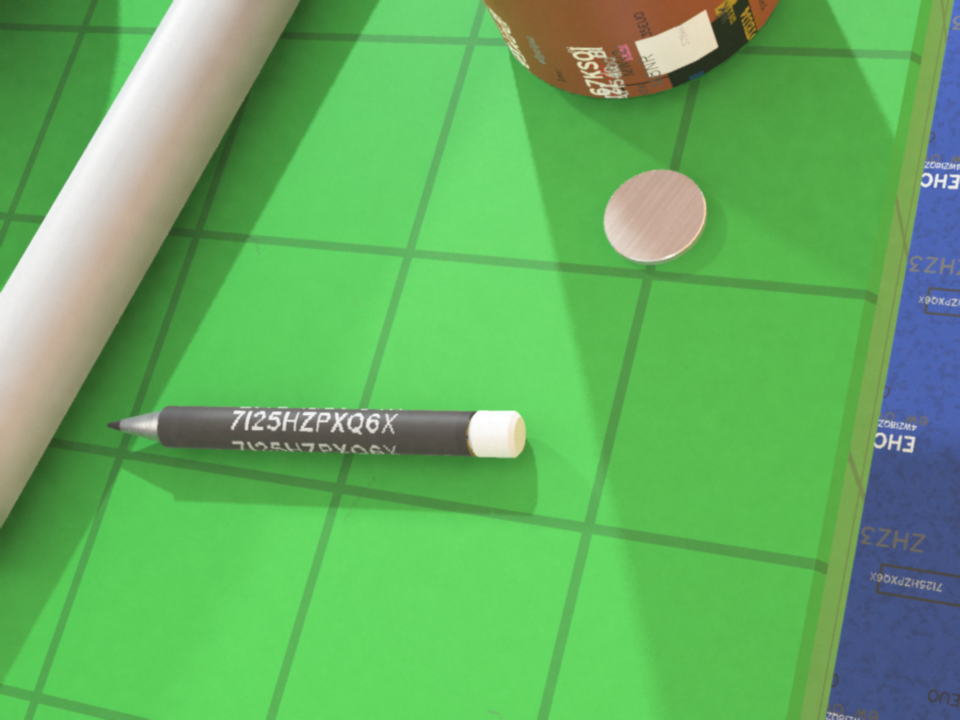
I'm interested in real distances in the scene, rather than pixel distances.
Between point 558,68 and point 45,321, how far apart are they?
0.120 meters

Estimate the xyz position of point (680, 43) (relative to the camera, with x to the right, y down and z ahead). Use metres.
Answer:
(0.040, -0.063, 0.314)

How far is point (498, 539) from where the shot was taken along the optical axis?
0.994 ft

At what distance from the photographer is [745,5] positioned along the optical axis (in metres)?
0.316

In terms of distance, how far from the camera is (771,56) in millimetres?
327

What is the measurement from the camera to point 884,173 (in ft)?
1.010

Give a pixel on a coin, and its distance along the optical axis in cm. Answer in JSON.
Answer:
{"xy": [655, 217], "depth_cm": 31.8}

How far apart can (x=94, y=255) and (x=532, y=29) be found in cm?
10.5

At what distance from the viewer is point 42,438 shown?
335 mm

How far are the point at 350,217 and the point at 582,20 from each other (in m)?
0.072

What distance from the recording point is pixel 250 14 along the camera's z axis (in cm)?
35.3

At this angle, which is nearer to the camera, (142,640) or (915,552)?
(142,640)

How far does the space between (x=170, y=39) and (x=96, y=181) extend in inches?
1.45

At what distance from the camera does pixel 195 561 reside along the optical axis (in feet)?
1.060

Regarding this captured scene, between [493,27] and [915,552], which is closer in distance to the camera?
[493,27]

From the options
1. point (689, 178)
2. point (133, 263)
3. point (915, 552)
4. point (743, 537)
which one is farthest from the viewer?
point (915, 552)

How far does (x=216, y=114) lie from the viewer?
35.1cm

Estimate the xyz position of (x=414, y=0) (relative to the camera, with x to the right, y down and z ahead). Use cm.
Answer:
(-1.5, -8.3, 36.5)
